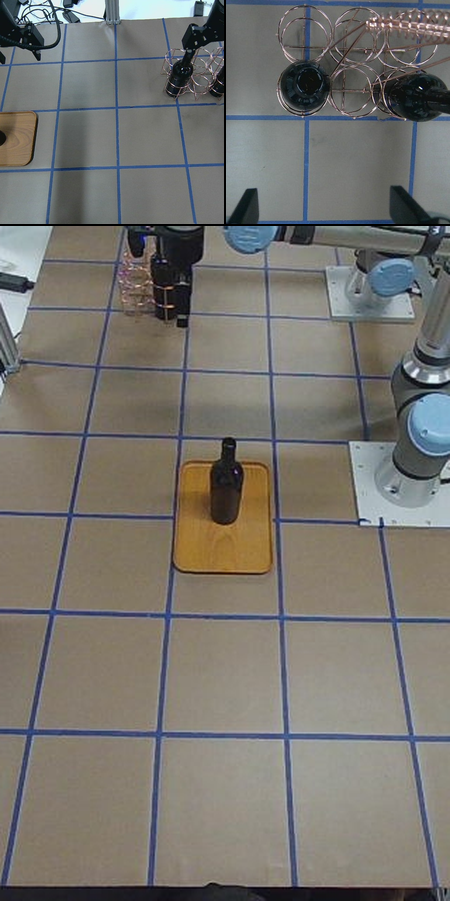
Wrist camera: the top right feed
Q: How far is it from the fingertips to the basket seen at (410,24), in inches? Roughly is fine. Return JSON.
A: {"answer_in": 5}
